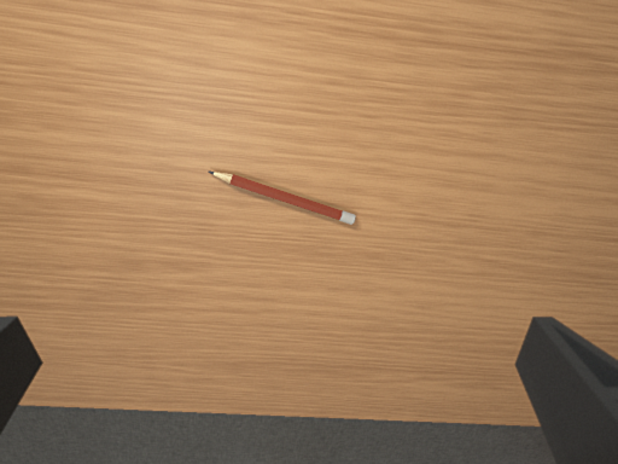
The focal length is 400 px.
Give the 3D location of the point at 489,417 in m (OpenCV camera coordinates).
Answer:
(0.257, 0.264, 0.570)

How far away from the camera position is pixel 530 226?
0.396 meters

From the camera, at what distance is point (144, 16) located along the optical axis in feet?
0.942

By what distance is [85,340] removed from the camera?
1.508ft

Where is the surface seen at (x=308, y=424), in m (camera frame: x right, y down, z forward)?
(-0.003, 0.816, 1.695)

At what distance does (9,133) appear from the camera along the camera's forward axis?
329mm

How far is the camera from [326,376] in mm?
509

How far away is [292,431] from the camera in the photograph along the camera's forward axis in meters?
1.720

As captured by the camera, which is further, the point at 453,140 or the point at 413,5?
the point at 453,140

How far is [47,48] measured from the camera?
29.6cm

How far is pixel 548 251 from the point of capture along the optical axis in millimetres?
414

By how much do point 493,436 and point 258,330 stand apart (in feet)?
5.872

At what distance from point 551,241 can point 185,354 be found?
1.390 feet

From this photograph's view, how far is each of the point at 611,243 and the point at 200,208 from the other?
16.32 inches

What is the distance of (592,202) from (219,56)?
365 mm

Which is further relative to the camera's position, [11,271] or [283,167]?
[11,271]
